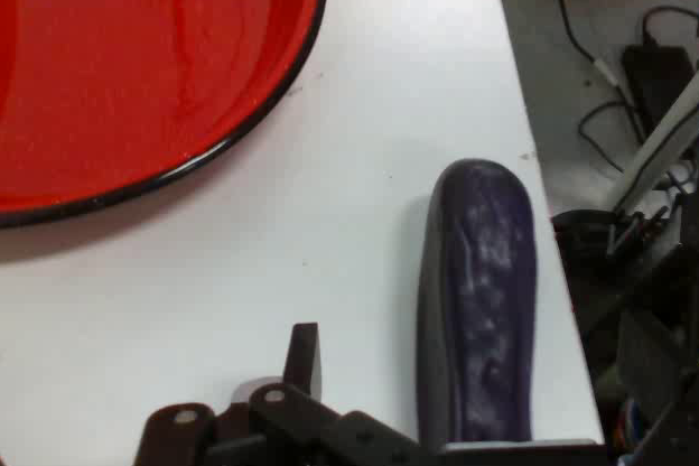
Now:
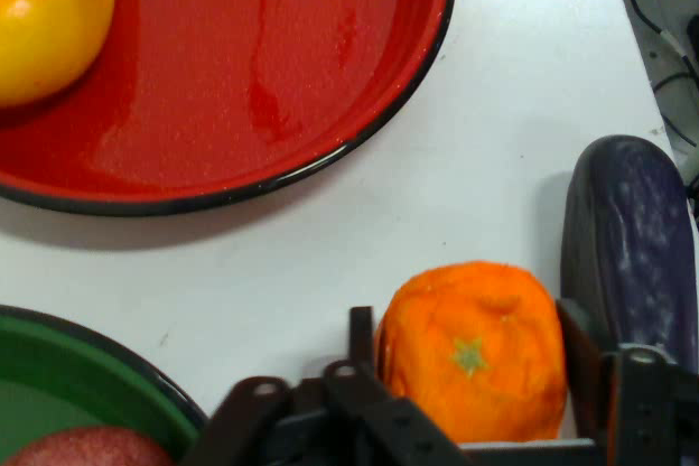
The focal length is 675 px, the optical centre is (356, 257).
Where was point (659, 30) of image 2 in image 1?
[593, 58]
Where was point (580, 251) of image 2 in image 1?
[430, 274]
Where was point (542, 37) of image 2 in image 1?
[422, 59]
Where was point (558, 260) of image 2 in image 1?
[417, 282]
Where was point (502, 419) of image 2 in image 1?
hidden
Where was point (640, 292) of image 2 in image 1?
[479, 318]
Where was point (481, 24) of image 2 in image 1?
[362, 43]
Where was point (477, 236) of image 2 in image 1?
[339, 256]
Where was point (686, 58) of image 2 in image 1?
[618, 87]
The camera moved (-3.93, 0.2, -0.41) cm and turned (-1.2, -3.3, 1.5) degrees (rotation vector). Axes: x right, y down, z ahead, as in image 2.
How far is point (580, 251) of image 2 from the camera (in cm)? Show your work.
Same point in image 1: (430, 274)
Lens distortion: small
With the camera's turn undone = (430, 274) rotated by (1.2, 3.3, -1.5) degrees = (470, 257)
Disparity in x = 470 - 580 = -110 px
Pixels from centre = 470 - 356 = 114 px
Depth = (focal length * move right - pixels from centre * move ahead) / disparity = (675 * (-3.93) - 114 * (-0.41)) / (-110) = (-2652.75 - (-46.74)) / (-110) = -2606.01 / (-110) = 23.7 cm
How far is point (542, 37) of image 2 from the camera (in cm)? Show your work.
Same point in image 1: (422, 59)
Lens distortion: small
With the camera's turn undone = (422, 59) rotated by (1.2, 3.3, -1.5) degrees = (457, 40)
Disparity in x = 457 - 542 = -85 px
Pixels from centre = 457 - 356 = 101 px
Depth = (focal length * move right - pixels from centre * move ahead) / disparity = (675 * (-3.93) - 101 * (-0.41)) / (-85) = (-2652.75 - (-41.41)) / (-85) = -2611.34 / (-85) = 30.7 cm
